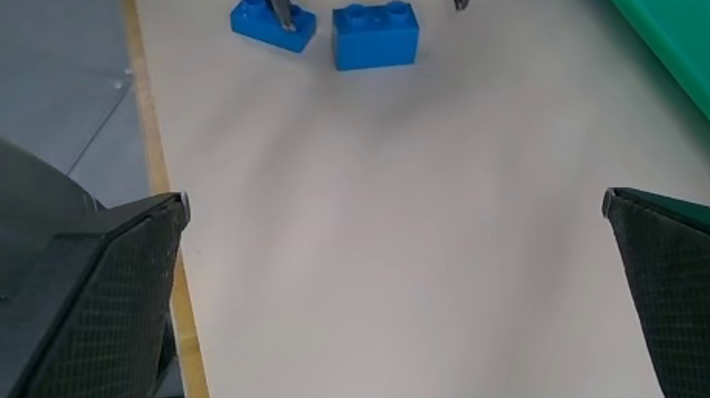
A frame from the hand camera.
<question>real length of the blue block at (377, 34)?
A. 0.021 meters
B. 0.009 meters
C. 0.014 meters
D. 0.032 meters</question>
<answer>D</answer>
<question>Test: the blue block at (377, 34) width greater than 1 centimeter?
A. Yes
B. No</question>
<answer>A</answer>
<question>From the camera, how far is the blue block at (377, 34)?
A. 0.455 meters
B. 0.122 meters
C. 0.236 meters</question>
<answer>C</answer>
